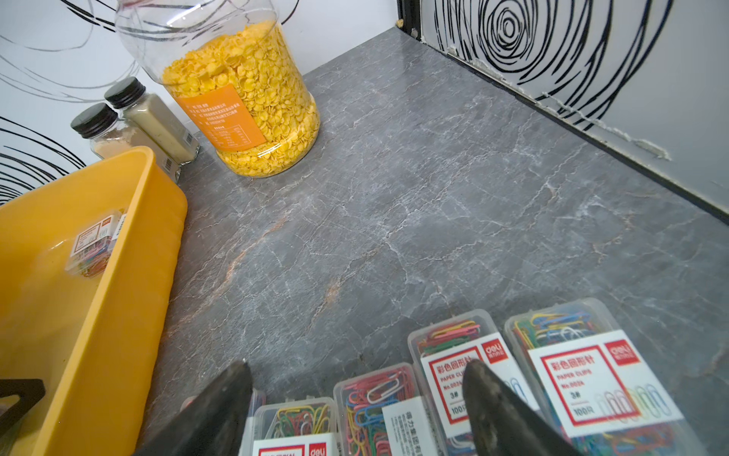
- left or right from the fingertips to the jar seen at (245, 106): Left
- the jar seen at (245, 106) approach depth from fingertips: 201 millimetres
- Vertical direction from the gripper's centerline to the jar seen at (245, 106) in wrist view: Up
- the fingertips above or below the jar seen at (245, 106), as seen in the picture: Below
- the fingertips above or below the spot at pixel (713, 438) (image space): Above
